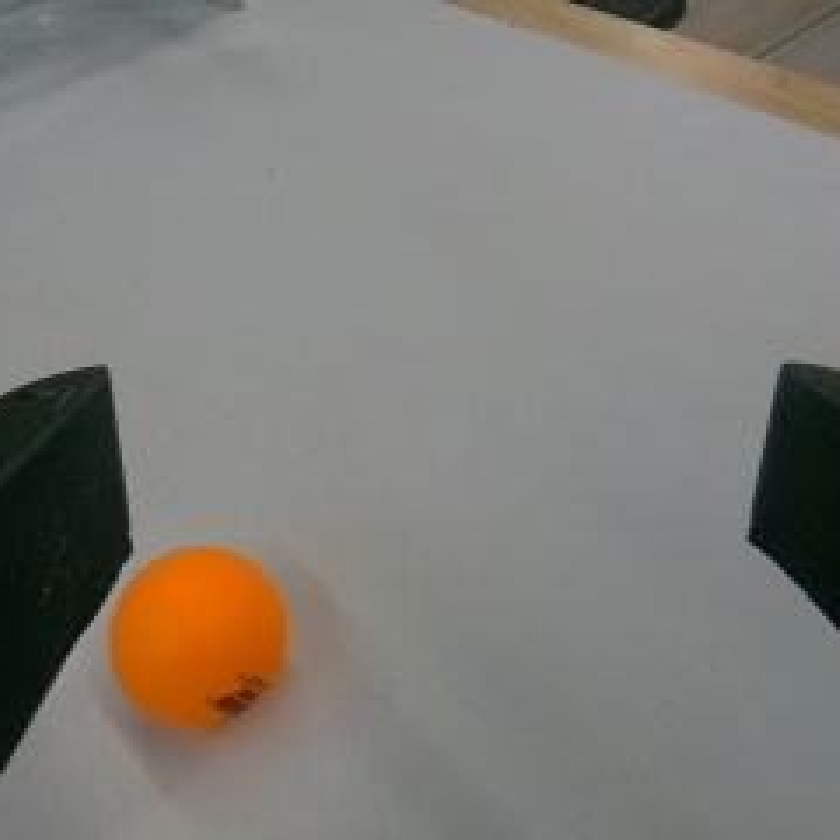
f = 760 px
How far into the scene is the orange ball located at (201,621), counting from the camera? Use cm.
16.4cm.
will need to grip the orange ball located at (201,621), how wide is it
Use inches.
1.5in.
